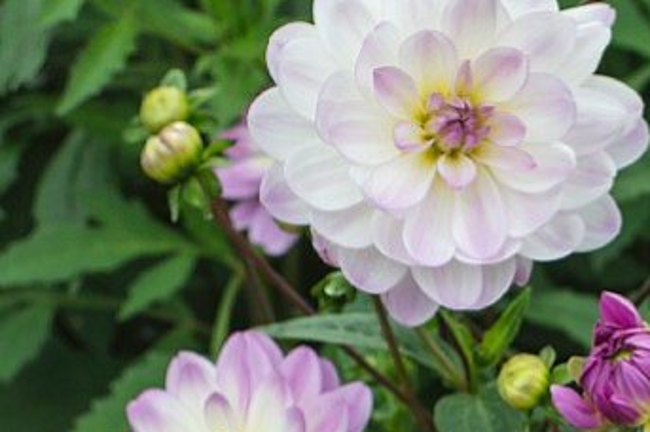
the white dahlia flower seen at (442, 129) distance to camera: 72.2 cm
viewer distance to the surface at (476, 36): 73.1 cm
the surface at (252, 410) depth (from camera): 80.4 cm
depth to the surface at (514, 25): 73.5 cm
